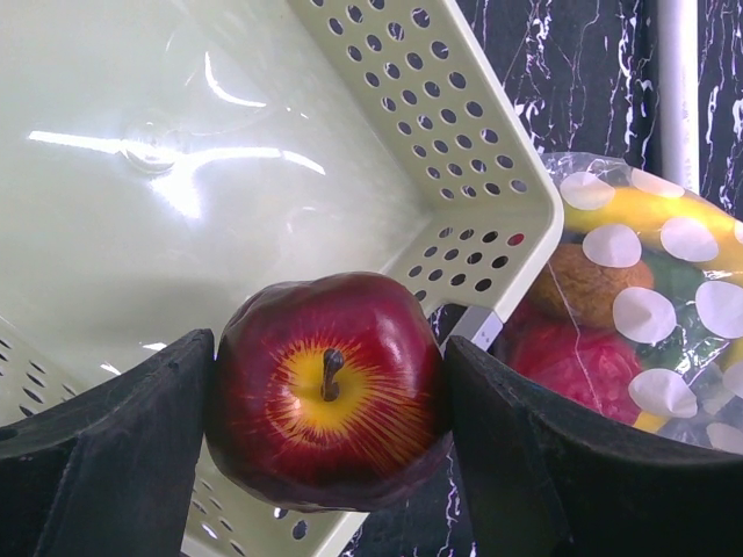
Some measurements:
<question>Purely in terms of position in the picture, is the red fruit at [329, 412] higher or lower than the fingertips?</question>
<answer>lower</answer>
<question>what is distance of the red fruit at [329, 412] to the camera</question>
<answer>about 11.8 cm</answer>
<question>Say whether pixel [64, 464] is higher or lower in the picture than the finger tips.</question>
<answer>lower</answer>
